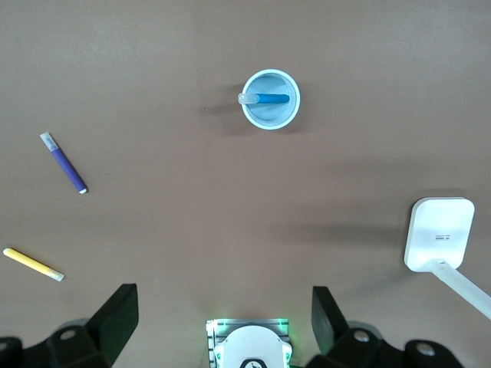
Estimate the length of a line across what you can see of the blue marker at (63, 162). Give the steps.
Physical span ≈ 13.4 cm
Opposite edges: (43, 133), (85, 192)
Apparent span = √((85 - 43)² + (192 - 133)²) = 72 px
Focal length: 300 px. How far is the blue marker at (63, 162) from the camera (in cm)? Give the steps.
Distance from the camera = focal length · physical span / apparent span = 300 · 13.4 / 72 = 55.8 cm
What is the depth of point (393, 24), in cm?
50.7
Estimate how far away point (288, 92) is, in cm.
52.7
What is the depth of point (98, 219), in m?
0.62
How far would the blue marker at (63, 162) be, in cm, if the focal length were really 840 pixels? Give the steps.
Distance from the camera = focal length · physical span / apparent span = 840 · 13.4 / 72 = 156.3 cm
